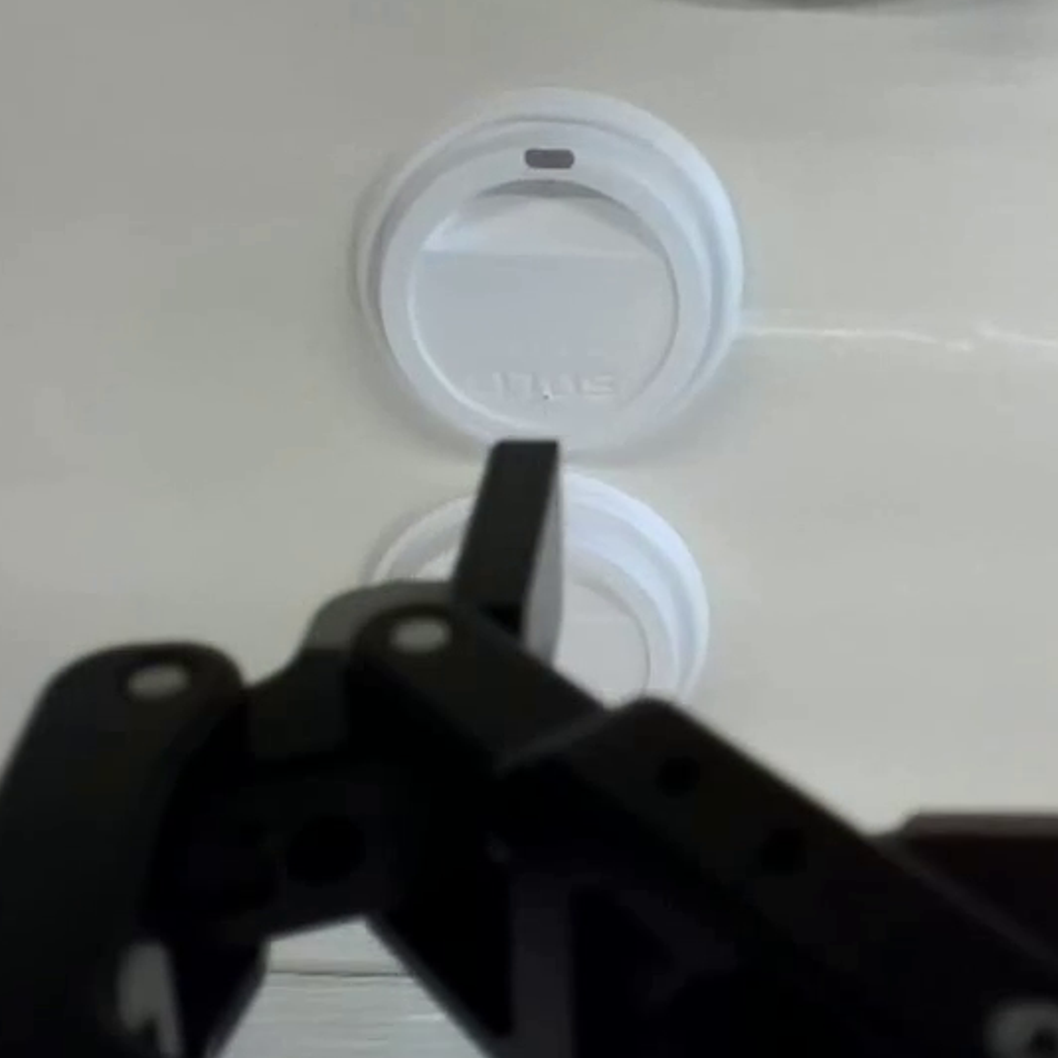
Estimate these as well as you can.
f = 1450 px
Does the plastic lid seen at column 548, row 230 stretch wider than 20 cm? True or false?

False.

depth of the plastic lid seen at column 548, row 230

About 33.3 cm.

